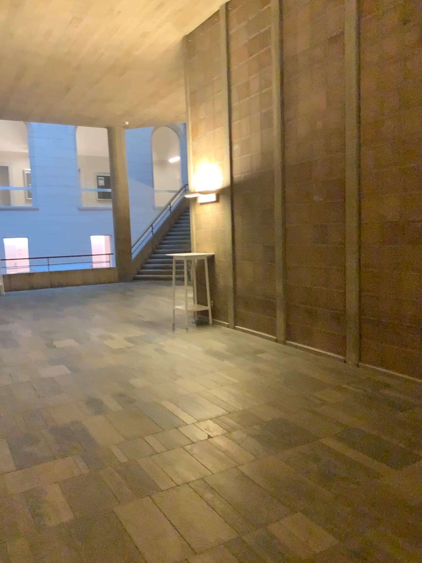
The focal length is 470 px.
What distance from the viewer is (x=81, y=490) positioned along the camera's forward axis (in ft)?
9.16

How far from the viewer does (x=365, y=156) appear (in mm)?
4844

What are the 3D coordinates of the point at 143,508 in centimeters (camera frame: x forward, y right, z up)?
(260, -37, -129)

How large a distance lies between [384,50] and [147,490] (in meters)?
4.39

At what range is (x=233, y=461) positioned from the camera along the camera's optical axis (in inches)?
122

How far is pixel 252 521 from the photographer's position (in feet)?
8.07

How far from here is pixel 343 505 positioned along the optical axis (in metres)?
2.57

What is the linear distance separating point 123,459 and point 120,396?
1224mm

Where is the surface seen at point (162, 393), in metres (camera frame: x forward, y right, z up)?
(4.40, -0.45, -1.11)

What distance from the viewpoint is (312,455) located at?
10.3ft

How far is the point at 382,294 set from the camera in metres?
4.74

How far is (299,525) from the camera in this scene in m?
2.41

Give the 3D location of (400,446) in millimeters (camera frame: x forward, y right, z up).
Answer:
(3252, 1320, -1189)

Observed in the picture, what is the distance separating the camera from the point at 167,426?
3680mm

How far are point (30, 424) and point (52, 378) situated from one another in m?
1.12

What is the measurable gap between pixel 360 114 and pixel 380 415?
3.02 metres
